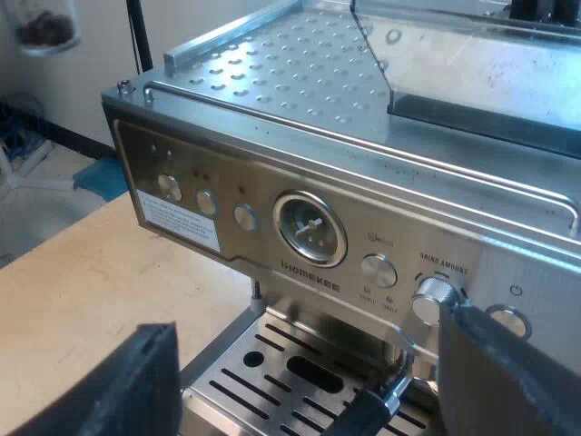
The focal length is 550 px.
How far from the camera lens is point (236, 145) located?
0.931 ft

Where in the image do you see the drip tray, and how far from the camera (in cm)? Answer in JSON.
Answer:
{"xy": [271, 381], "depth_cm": 48.6}

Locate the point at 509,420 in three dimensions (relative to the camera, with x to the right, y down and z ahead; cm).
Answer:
(3.3, 3.0, 8.7)

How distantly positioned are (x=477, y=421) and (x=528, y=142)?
0.185 m

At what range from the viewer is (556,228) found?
8.12 inches

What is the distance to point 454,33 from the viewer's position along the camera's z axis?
0.772 ft

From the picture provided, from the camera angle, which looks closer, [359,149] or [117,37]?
[359,149]

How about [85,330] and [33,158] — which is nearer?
[85,330]

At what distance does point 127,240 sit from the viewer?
752 mm

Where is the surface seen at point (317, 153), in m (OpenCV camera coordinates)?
(0.009, -0.036, 0.261)

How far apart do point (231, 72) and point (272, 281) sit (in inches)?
5.23

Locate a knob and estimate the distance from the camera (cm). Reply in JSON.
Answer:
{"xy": [434, 298], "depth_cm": 24.1}

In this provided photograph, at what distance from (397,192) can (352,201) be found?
0.025m

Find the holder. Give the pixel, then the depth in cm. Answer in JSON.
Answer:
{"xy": [386, 396], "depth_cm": 34.6}

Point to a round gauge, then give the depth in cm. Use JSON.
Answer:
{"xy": [310, 228], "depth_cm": 28.8}

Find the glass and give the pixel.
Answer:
[44, 26]

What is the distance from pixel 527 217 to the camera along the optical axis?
213 mm

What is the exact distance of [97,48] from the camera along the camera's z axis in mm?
2006

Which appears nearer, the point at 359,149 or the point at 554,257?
the point at 554,257

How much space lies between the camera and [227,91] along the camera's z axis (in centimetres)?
32.5

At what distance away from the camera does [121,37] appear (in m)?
1.897

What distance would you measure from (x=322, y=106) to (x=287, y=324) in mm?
286
